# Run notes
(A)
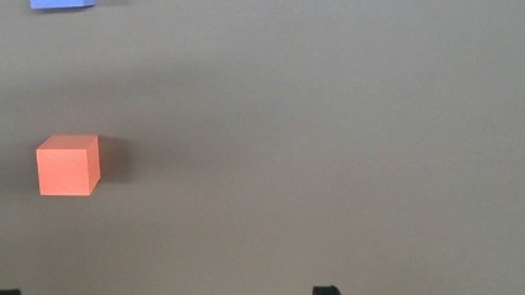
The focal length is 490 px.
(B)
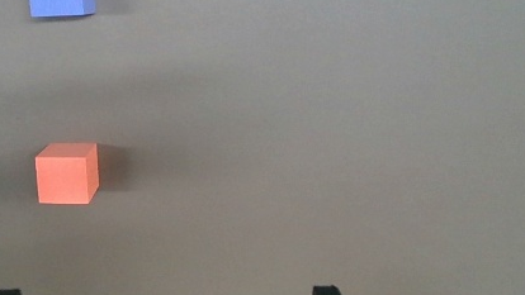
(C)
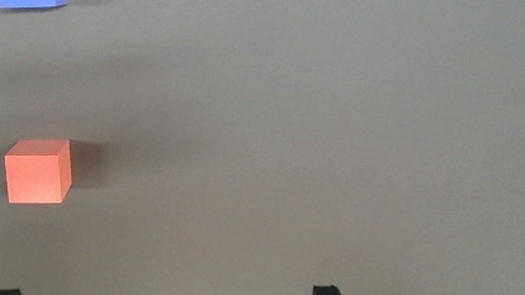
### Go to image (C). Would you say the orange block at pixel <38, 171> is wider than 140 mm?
No

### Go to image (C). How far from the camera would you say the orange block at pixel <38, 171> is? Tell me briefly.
The orange block at pixel <38, 171> appears at a camera distance of 567 mm.

